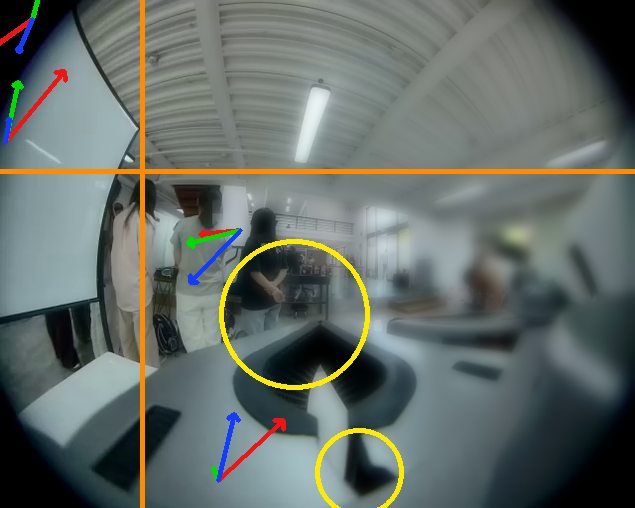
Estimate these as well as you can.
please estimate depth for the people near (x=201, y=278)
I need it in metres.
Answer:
0.81
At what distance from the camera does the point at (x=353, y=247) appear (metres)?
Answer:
4.47
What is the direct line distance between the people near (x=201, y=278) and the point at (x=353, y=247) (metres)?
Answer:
4.10
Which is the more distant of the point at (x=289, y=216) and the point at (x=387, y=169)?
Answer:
point at (x=289, y=216)
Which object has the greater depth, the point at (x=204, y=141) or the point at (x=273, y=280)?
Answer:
point at (x=204, y=141)
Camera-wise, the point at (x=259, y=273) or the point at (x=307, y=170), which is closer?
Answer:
point at (x=259, y=273)
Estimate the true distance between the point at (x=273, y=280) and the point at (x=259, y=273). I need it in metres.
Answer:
0.15
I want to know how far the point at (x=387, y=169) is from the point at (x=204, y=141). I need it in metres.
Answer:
3.13
